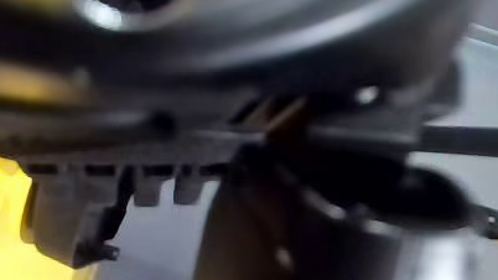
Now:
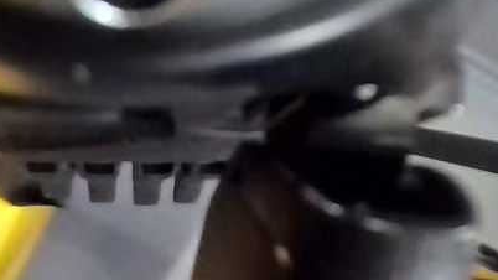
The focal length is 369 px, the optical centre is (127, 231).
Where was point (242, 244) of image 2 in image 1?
on the gripper
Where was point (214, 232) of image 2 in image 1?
on the gripper
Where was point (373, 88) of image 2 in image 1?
on the gripper
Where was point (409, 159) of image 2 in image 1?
on the gripper
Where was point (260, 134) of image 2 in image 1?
on the gripper
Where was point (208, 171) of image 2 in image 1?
on the gripper
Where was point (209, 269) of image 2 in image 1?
on the gripper
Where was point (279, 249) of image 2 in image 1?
on the gripper
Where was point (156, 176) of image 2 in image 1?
on the gripper
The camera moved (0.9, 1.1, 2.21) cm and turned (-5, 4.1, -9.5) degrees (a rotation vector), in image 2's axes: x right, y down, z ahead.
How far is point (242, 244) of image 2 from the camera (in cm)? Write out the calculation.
Match in image 1: it moves with the camera, so can't triangulate
Depth ≈ 6.0 cm
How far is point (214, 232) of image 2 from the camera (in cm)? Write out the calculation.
Match in image 1: it moves with the camera, so can't triangulate
Depth ≈ 7.0 cm
